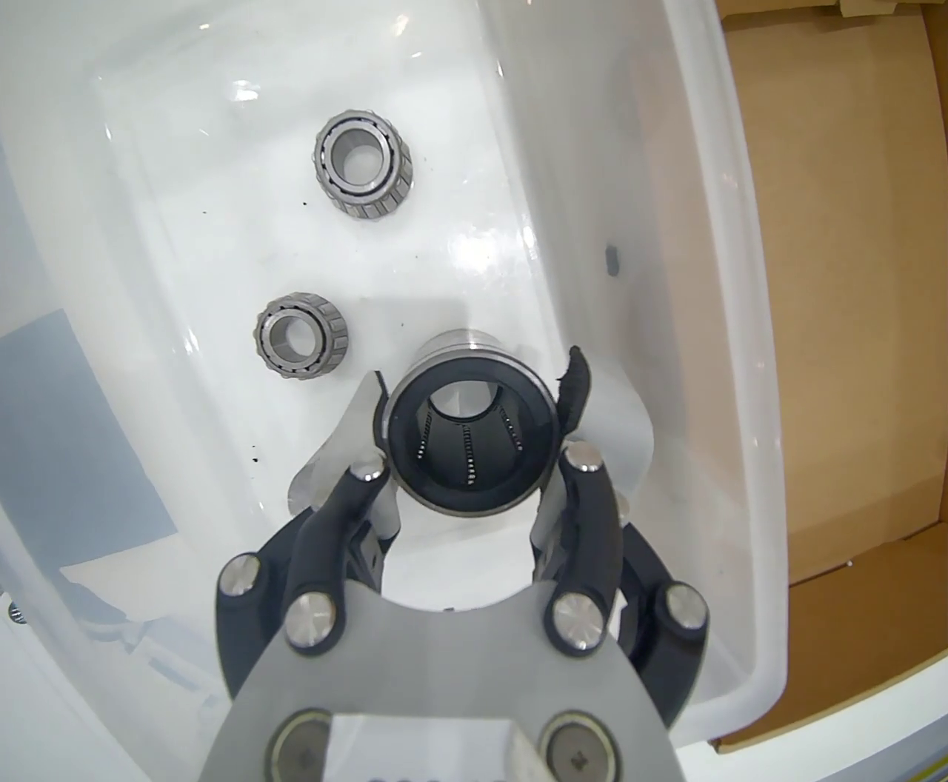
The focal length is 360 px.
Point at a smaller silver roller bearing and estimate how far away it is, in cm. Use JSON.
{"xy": [317, 343], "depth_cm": 14.6}
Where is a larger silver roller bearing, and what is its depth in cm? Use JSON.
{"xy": [364, 161], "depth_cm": 14.3}
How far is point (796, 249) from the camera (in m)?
0.150
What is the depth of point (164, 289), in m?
0.156
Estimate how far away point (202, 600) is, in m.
0.192
